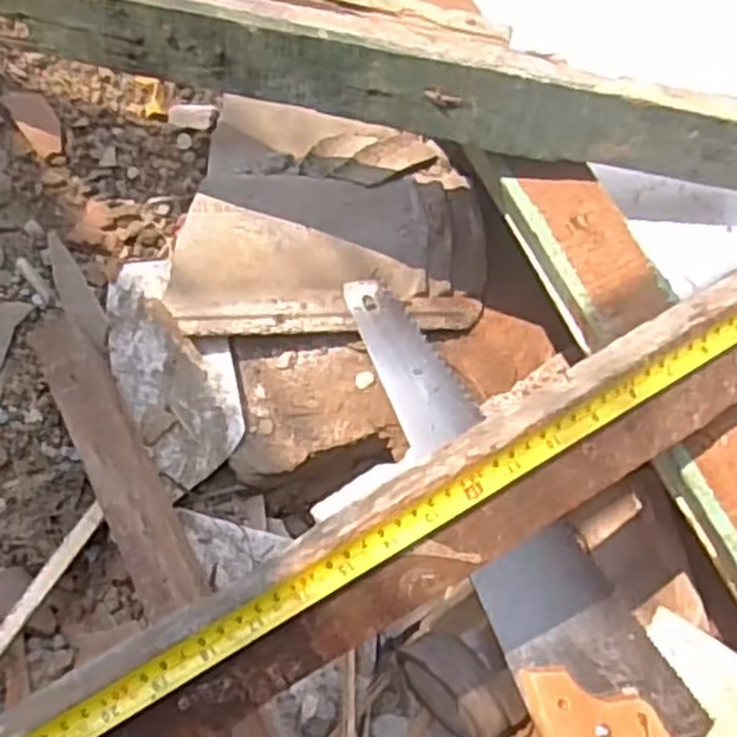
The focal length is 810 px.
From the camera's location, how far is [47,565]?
617 millimetres

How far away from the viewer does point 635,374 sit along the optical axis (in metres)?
0.44

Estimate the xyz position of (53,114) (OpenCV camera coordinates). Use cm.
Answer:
(-29.2, -23.5, 74.3)

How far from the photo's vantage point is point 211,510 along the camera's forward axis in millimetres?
691

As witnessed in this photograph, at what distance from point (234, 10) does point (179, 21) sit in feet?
0.13

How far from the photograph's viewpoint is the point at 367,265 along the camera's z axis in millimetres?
710

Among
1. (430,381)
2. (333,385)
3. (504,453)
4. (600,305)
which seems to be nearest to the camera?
(504,453)

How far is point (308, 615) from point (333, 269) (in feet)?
1.21

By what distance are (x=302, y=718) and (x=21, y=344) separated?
0.38 m

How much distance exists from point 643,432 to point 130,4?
42.8cm

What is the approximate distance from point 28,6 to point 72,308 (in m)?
0.24

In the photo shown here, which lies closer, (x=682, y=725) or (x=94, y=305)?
(x=682, y=725)

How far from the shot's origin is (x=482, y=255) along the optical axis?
73.0cm

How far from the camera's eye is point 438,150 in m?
0.77

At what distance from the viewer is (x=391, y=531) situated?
0.40 m

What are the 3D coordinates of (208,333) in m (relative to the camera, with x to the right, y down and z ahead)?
(-0.134, -0.029, 0.671)

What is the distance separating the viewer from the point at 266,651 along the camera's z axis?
39.2 cm

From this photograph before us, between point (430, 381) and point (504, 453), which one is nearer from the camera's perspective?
point (504, 453)

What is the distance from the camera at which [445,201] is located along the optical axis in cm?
73.5

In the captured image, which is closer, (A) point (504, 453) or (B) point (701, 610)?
(A) point (504, 453)

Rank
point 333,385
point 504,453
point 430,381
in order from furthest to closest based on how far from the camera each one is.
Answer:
1. point 333,385
2. point 430,381
3. point 504,453

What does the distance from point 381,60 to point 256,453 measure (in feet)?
1.08

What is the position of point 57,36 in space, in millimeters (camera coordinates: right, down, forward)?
(-220, -234, 568)
